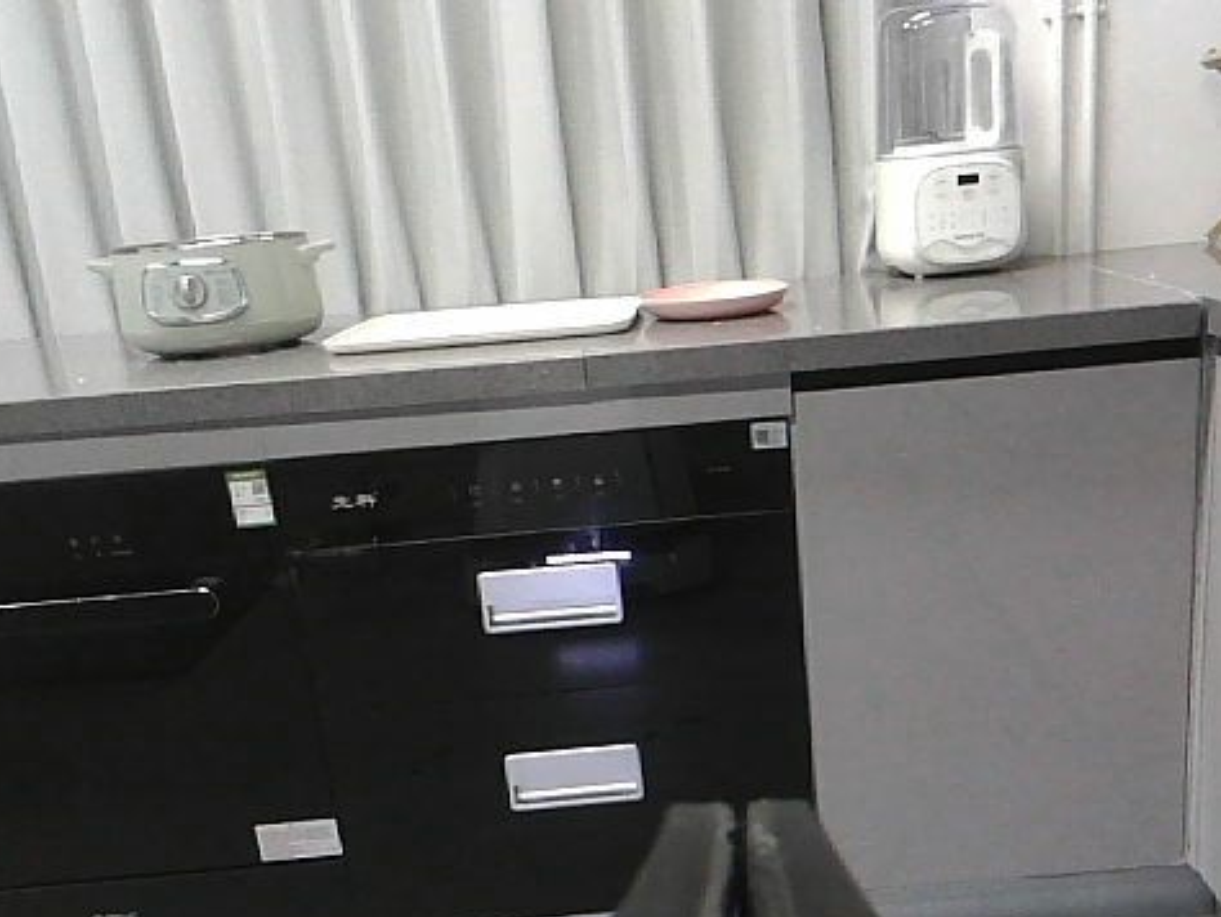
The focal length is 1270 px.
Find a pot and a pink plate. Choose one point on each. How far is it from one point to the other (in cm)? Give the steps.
Pot: at (207, 294), depth: about 156.7 cm
Pink plate: at (722, 297), depth: about 159.8 cm
Difference across the image: about 63.0 cm
Depth difference = 159.8 - 156.7 = 3.1 cm
Distance = sqrt(difference across the image^2 + depth difference^2) = sqrt(63.0^2 + 3.1^2) = 63.1 cm
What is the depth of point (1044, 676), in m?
1.571
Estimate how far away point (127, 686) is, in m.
1.519
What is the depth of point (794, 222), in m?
1.995
